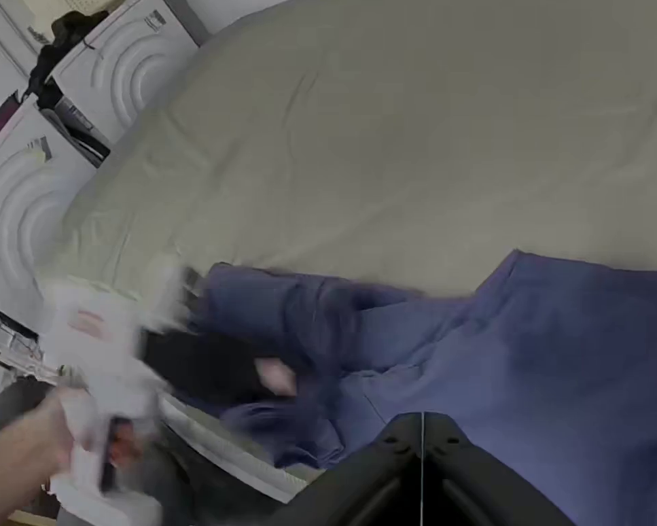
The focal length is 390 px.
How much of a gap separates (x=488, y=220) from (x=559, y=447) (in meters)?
0.182

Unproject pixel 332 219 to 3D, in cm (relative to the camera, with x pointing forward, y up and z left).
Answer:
(38.2, 4.2, -0.3)

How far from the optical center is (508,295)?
8.90 inches

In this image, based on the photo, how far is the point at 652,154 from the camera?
22.7 centimetres

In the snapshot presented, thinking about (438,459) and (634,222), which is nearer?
(438,459)

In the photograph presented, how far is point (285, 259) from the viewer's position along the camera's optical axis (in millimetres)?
389

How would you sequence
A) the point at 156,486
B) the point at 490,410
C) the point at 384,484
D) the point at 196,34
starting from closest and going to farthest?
the point at 384,484, the point at 490,410, the point at 156,486, the point at 196,34

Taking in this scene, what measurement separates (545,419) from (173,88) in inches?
50.37

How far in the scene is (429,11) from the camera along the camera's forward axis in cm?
55.3

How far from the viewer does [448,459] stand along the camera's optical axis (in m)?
0.073

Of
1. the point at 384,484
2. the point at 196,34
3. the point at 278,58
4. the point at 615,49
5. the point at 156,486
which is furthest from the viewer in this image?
the point at 196,34

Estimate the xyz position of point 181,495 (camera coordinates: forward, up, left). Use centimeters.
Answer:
(39.7, -27.2, 19.0)

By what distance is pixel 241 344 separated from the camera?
25.8cm

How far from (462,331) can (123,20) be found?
155.8 cm

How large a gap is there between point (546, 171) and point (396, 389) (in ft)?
0.699

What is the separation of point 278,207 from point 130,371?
0.825 feet

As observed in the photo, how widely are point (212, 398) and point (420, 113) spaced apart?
0.348m

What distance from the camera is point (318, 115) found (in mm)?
508

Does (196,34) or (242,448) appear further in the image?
(196,34)

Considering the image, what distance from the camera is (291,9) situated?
1016mm

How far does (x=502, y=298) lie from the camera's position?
227 millimetres

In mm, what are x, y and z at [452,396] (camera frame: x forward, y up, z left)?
(216, -82, -72)

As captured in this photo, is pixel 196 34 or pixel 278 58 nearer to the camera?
pixel 278 58
